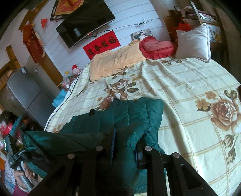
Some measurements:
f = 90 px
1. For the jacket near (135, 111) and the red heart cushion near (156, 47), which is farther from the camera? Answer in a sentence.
Between the jacket near (135, 111) and the red heart cushion near (156, 47), the greater distance from the camera belongs to the red heart cushion.
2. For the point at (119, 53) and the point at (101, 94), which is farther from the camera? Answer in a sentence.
Between the point at (119, 53) and the point at (101, 94), the greater distance from the camera belongs to the point at (119, 53).
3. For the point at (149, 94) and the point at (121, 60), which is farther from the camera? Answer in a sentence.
Between the point at (149, 94) and the point at (121, 60), the greater distance from the camera belongs to the point at (121, 60).
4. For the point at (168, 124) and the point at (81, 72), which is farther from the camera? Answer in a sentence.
Between the point at (168, 124) and the point at (81, 72), the greater distance from the camera belongs to the point at (81, 72).
